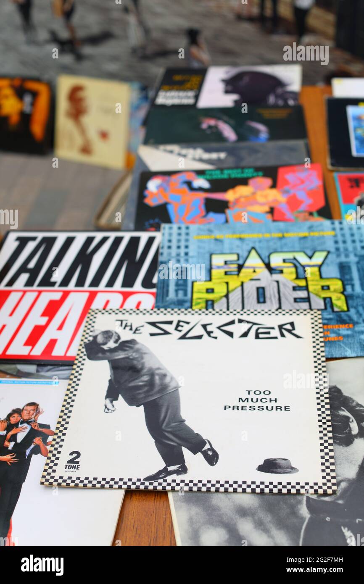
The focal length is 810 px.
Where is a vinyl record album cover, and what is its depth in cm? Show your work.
Pixel: (205, 401)
Edges: (62, 407), (326, 401)
Size in pixels = √((326 - 62)² + (407 - 401)²) = 264 px
True size ≈ 31.3 cm
Distance from the camera = focal length × true size / size in pixels = 810 × 31.3 / 264 = 96.0 cm
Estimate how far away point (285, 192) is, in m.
1.251
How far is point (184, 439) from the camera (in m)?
0.933
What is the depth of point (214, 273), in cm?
113.0
